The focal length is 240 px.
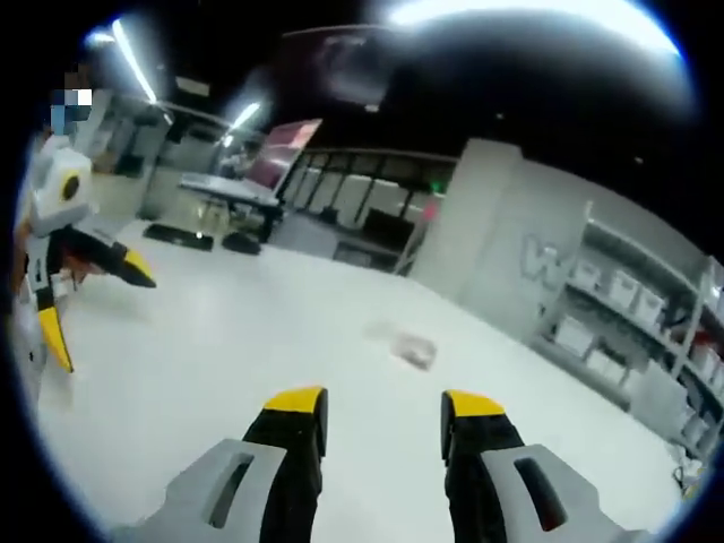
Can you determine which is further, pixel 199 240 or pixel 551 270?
pixel 551 270

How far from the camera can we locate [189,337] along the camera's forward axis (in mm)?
185

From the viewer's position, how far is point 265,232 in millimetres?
717

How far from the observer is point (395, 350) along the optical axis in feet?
1.25

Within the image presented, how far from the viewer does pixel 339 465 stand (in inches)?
5.60

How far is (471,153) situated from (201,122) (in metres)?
4.94

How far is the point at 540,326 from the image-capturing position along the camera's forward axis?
6.854 feet

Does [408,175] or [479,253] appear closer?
[479,253]

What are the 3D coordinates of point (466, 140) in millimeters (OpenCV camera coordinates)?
(1282, -2031, 2870)

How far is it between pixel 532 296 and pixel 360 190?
11.468 feet

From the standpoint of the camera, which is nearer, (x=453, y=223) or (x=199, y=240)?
(x=199, y=240)

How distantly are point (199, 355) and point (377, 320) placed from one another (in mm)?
340

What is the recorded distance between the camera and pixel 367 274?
846mm

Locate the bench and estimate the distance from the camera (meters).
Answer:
(226, 339), 0.217 meters

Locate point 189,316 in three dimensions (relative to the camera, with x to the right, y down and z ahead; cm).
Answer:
(-21.6, 4.0, 21.1)

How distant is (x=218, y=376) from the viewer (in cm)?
16.8

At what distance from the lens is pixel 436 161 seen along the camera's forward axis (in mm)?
3528

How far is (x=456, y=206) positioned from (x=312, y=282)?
252.2cm
